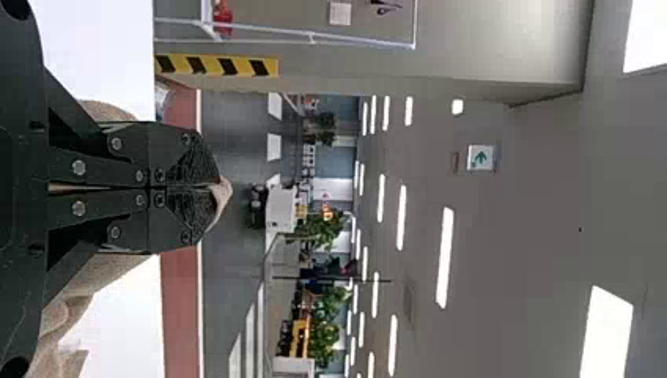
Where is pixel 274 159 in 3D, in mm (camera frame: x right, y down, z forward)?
(-1333, -625, 7703)

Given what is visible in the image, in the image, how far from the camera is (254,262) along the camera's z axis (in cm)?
578.3

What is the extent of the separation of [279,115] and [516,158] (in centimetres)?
617.7

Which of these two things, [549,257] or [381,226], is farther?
[381,226]

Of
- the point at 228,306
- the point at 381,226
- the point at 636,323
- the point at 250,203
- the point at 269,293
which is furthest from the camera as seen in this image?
the point at 381,226

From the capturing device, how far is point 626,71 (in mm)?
1809

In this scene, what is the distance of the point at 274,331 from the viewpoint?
26.577 feet

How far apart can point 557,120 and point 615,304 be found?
1.206 metres

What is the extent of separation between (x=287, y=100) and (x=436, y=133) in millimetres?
5780

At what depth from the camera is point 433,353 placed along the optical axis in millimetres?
4585

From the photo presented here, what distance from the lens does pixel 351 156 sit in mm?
11724

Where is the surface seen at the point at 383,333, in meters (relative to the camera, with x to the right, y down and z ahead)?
(1.160, 3.416, 7.975)

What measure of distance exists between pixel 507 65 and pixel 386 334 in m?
7.012

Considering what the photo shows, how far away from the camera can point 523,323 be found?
8.603 ft

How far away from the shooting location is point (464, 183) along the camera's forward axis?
3.812 metres

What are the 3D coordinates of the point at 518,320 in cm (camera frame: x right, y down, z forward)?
(146.8, 105.6, 268.6)

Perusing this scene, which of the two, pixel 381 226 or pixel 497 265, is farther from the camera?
pixel 381 226

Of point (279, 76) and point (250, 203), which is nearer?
point (279, 76)

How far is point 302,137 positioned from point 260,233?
5.901 m

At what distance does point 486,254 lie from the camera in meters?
3.238

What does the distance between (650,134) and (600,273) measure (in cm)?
79.4

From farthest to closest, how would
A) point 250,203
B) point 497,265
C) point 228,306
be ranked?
point 250,203
point 228,306
point 497,265

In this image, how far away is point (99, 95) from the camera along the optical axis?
46.5 centimetres
